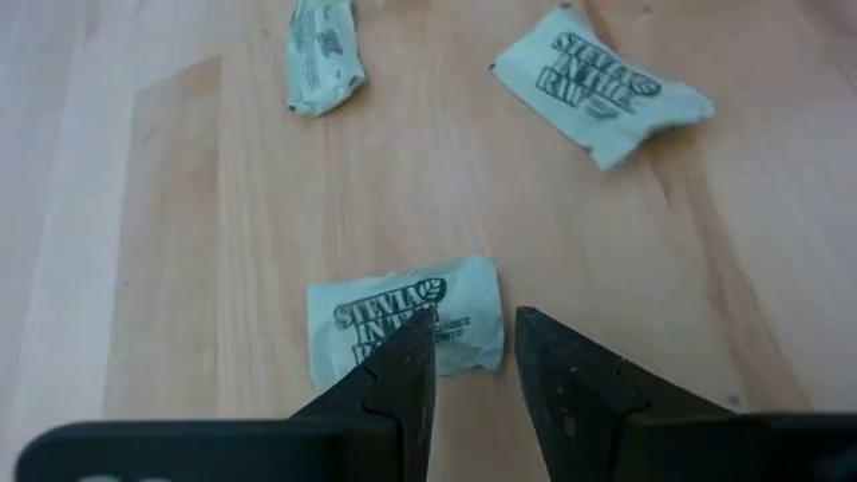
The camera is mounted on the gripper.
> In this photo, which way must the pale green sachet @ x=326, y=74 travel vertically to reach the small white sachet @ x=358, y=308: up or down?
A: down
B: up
A
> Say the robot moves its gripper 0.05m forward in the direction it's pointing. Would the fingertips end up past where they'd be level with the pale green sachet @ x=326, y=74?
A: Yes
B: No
B
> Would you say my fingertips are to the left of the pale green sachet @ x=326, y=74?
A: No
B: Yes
A
